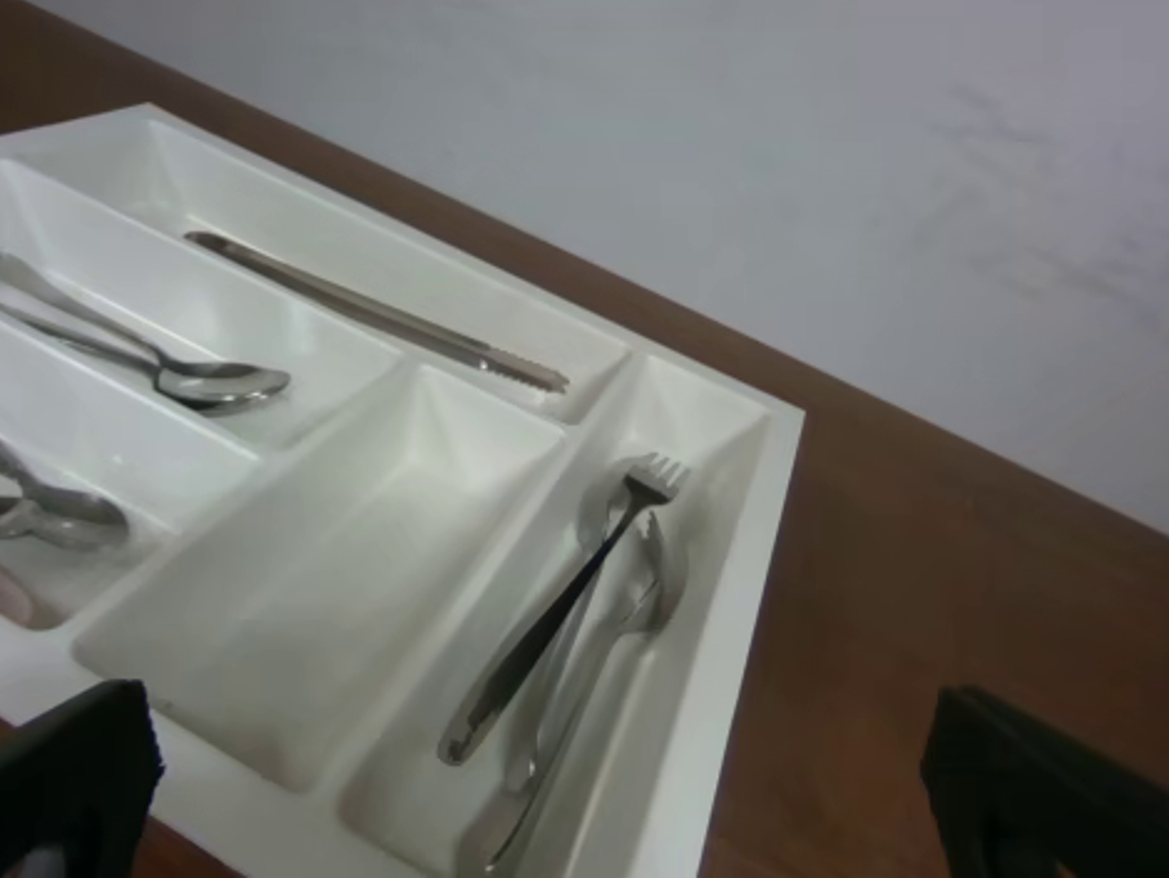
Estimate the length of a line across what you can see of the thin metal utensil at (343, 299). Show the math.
True span ≈ 24.2 cm
Edges: (186, 237), (565, 389)
Apparent span = sqrt((565 - 186)^2 + (389 - 237)^2) = 408 px
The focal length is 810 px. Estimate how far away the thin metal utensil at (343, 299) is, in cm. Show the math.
Depth = focal length * true span / apparent span = 810 * 24.2 / 408 = 48.0 cm
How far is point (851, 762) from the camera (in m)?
0.32
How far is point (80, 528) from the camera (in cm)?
29.2
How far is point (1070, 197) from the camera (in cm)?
49.6
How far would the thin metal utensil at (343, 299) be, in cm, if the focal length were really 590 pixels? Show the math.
Depth = focal length * true span / apparent span = 590 * 24.2 / 408 = 35.0 cm
